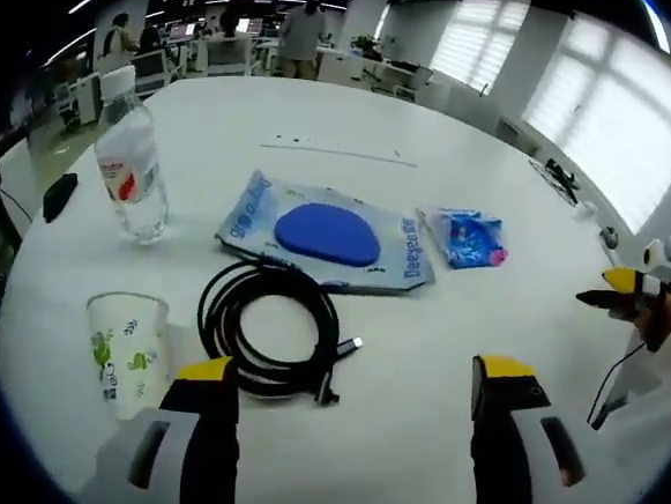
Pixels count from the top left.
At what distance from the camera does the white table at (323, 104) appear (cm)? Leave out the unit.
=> 57.5
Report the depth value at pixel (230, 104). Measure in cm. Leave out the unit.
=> 48.2
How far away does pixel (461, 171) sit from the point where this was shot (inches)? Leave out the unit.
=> 19.2
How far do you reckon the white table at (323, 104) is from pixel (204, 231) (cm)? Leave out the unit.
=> 51.6
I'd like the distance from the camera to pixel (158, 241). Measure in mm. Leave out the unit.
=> 214
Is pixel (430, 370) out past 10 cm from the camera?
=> Yes
